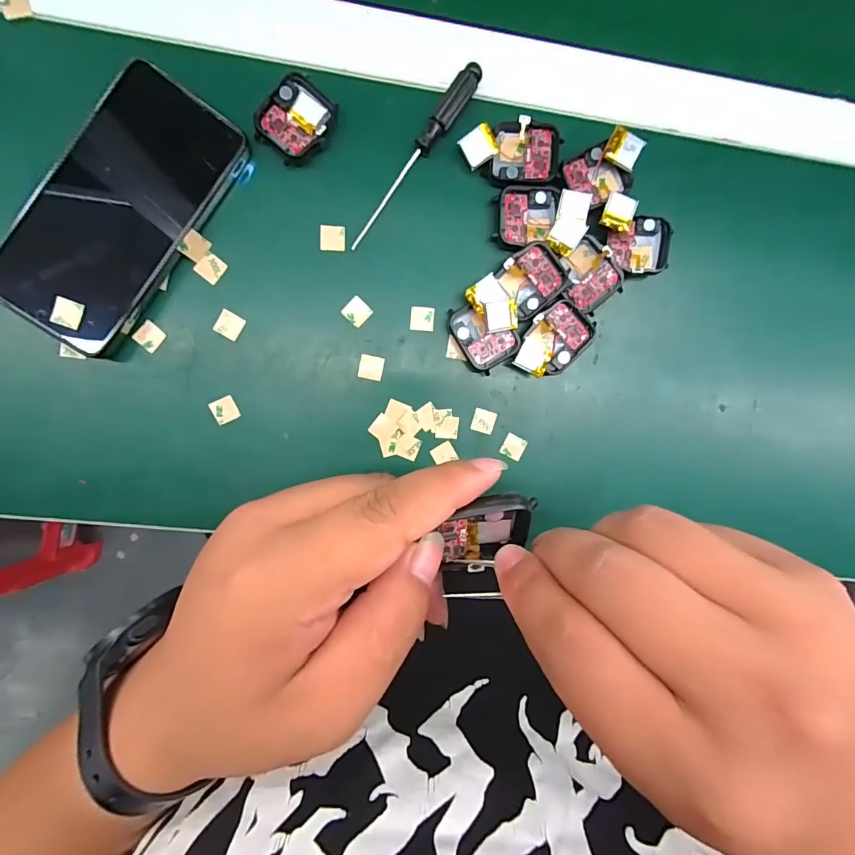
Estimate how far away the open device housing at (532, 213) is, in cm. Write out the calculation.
Edge pixels: (522, 185), (522, 248)
True size parallel to the image plane ≈ 4.0 cm
Size in the image = 248 - 185 = 63 px
Focal length ≈ 430 px
Depth = focal length × true size / size in the image = 430 × 4.0 / 63 = 27.3 cm
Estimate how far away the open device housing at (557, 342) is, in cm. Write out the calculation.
Edge pixels: (579, 310), (524, 371)
True size parallel to the image plane ≈ 5.5 cm
Size in the image = √((579 - 524)² + (371 - 310)²) = 82 px
Depth = focal length × true size / size in the image = 430 × 5.5 / 82 = 28.8 cm
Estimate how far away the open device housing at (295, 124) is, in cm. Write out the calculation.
Edge pixels: (309, 79), (258, 138)
True size parallel to the image plane ≈ 4.7 cm
Size in the image = √((309 - 258)² + (138 - 79)²) = 78 px
Depth = focal length × true size / size in the image = 430 × 4.7 / 78 = 25.9 cm
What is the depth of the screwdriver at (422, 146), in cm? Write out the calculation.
Edge pixels: (478, 63), (351, 251)
True size parallel to the image plane ≈ 14.2 cm
Size in the image = √((478 - 351)² + (251 - 63)²) = 227 px
Depth = focal length × true size / size in the image = 430 × 14.2 / 227 = 26.9 cm
